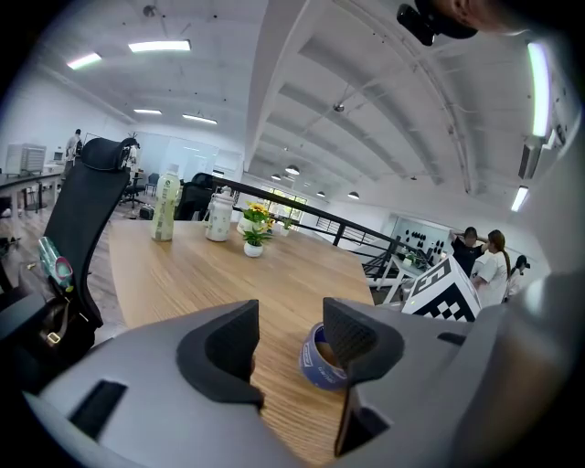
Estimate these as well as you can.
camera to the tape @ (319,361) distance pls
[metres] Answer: 0.13 m.
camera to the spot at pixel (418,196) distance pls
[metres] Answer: 4.15 m.
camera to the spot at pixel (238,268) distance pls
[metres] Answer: 0.34 m.
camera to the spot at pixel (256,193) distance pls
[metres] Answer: 1.23 m.
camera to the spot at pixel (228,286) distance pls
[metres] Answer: 0.26 m.
